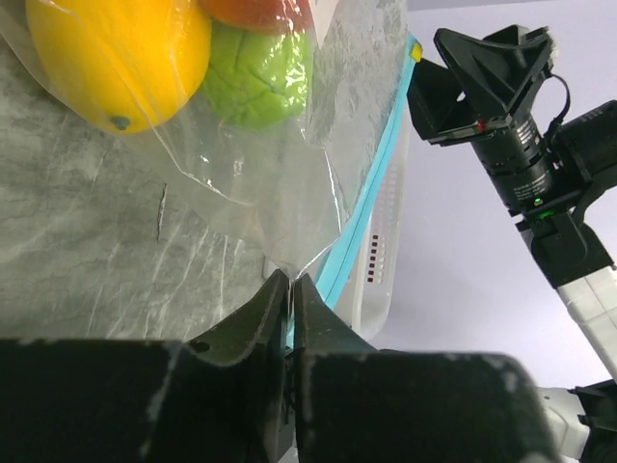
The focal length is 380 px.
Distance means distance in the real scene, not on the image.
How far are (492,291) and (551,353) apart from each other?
0.506 ft

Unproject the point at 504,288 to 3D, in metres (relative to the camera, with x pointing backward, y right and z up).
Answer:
(-0.754, 0.397, -0.110)

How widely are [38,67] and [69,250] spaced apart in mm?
78

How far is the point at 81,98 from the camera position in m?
0.14

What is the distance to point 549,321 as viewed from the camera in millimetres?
724

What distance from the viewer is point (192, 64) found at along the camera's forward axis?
140 mm

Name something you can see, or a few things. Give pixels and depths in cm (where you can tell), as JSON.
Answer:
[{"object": "lemon", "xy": [120, 53], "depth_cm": 12.5}, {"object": "lime", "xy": [255, 81]}, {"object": "zipper", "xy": [371, 206]}]

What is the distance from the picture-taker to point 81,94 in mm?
137

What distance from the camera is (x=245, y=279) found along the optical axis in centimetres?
34.2

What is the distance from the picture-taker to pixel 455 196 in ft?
2.61

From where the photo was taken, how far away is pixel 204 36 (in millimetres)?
141

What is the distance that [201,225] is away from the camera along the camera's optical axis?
0.892 ft

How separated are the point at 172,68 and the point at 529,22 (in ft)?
2.95

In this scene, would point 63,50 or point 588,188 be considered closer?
point 63,50

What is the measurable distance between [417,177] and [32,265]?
30.25 inches

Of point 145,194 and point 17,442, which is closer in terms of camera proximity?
point 17,442

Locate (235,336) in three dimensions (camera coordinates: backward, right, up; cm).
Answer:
(-8.2, -1.6, -2.2)

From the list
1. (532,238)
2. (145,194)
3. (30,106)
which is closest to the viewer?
(30,106)
